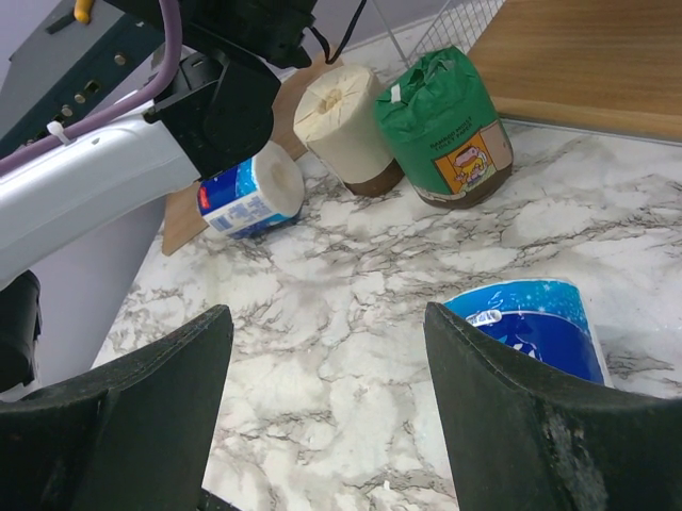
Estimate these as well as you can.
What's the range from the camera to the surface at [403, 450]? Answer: Approximately 363 mm.
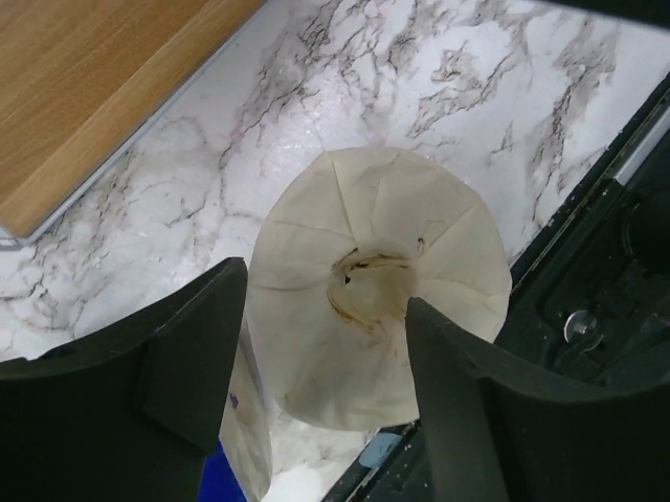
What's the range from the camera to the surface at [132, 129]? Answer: Approximately 247 mm.
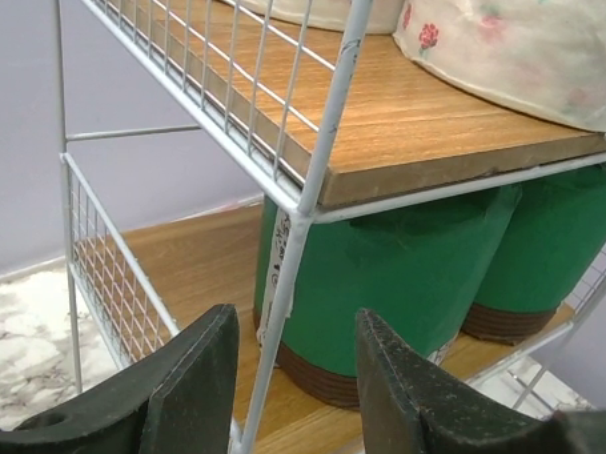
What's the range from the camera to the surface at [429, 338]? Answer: Approximately 245 mm.
